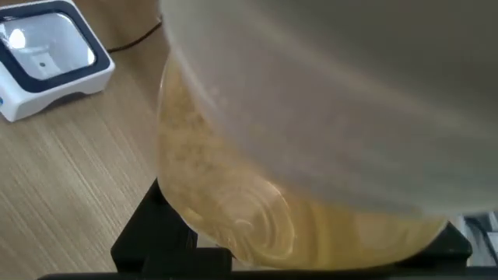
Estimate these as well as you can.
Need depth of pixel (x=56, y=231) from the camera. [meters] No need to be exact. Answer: around 0.28 m
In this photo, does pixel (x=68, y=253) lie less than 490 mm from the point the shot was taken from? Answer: yes
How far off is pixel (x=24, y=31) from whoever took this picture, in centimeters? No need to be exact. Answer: around 26 cm
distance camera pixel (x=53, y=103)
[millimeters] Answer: around 306 mm
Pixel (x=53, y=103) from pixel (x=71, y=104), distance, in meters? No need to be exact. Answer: around 0.02 m
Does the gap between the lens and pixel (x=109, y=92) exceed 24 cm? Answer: yes
